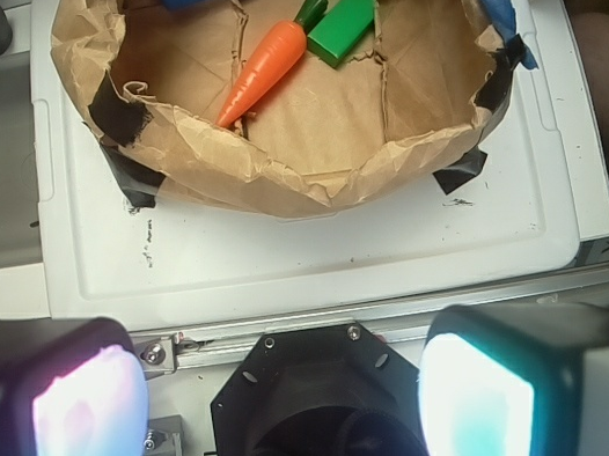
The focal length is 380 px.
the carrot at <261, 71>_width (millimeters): 27
